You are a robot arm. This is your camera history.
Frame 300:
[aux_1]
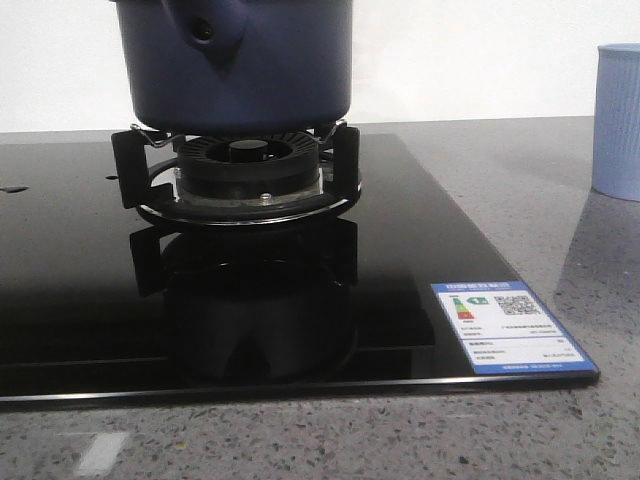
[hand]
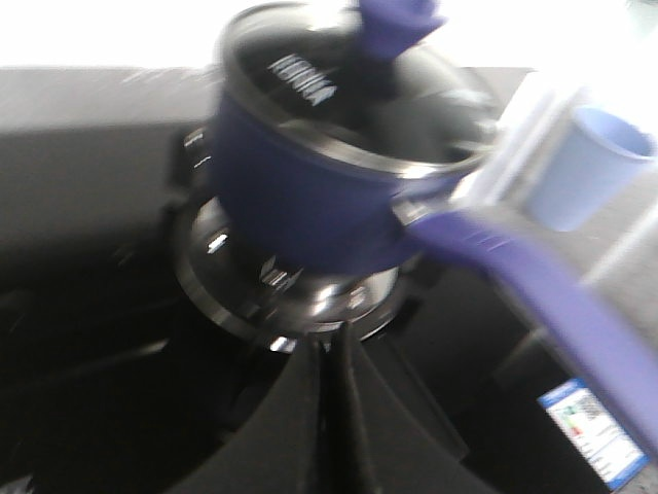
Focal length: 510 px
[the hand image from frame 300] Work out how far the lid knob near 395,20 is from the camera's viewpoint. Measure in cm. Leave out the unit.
24.6
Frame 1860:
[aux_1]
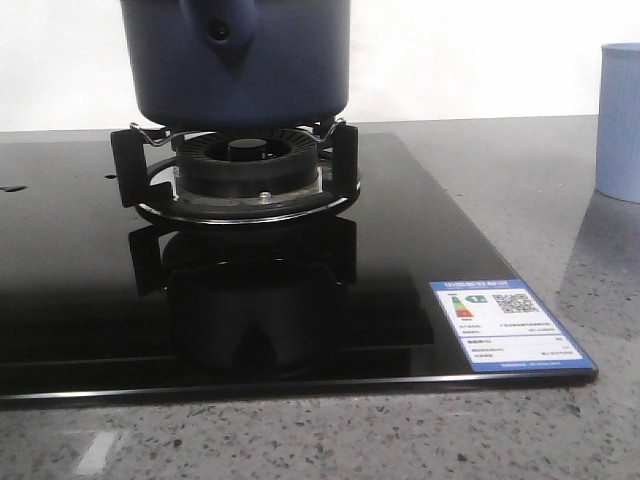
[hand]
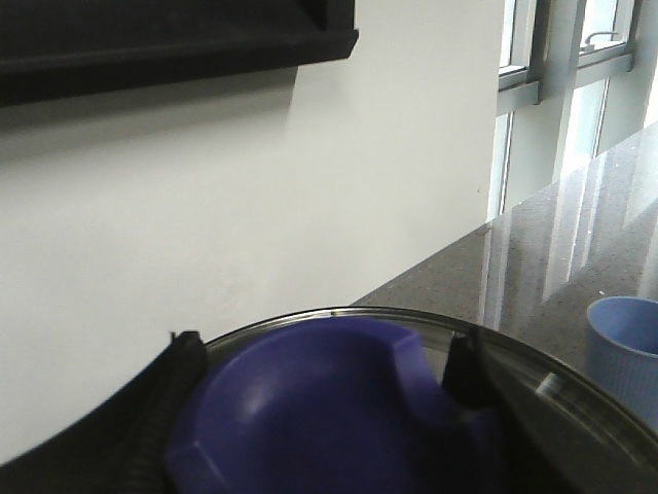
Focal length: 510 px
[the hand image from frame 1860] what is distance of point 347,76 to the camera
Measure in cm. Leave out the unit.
50.7
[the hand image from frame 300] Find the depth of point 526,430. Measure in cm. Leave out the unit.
33.3
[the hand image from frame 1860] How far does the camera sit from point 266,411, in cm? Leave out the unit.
10.0
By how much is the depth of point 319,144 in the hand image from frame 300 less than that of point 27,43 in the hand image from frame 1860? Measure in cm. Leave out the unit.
4.2
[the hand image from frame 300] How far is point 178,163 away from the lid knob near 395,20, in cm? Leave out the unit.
20.7
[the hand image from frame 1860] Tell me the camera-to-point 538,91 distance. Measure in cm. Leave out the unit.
150.9
